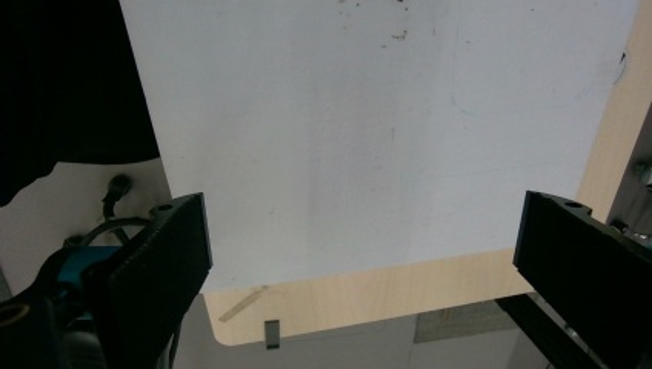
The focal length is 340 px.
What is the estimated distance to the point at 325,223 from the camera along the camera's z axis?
1.274 ft

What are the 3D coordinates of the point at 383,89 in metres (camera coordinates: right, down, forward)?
(0.058, -0.094, 0.334)

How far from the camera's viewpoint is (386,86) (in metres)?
0.334

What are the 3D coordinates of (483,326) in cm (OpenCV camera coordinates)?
(74.3, 67.0, 156.0)

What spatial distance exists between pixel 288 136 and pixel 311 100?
4.2 cm

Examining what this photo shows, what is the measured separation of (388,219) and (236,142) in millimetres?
197

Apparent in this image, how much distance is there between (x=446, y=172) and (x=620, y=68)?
0.237m

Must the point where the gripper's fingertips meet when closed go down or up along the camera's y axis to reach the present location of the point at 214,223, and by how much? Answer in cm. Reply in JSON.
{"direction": "down", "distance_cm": 3.7}

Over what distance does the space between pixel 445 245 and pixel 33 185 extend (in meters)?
1.107

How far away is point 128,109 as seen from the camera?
411 millimetres

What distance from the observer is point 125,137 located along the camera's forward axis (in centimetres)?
42.5

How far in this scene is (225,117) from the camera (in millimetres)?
318

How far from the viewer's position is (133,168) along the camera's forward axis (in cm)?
97.0

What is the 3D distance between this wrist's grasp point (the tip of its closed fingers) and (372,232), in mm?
303

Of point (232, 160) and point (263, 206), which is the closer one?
point (232, 160)

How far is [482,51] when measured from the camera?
33.7 cm

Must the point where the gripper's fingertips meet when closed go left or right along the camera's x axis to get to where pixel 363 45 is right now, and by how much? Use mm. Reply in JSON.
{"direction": "right", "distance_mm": 27}

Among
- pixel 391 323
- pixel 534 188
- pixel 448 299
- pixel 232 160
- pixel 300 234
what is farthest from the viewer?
pixel 391 323

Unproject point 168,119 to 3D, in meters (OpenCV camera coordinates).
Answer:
(-0.146, -0.060, 0.309)

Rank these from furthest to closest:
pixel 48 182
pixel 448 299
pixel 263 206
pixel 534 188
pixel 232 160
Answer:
pixel 48 182
pixel 448 299
pixel 534 188
pixel 263 206
pixel 232 160

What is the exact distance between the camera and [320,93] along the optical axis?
324 millimetres

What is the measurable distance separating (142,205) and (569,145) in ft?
3.484

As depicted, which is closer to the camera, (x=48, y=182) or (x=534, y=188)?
(x=534, y=188)

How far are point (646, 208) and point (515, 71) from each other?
164.7 cm

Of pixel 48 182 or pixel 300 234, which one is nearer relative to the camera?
pixel 300 234

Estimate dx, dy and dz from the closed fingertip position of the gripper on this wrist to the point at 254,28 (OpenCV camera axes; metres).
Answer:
(-0.071, -0.143, 0.179)

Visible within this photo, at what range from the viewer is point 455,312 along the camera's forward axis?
1.478 meters
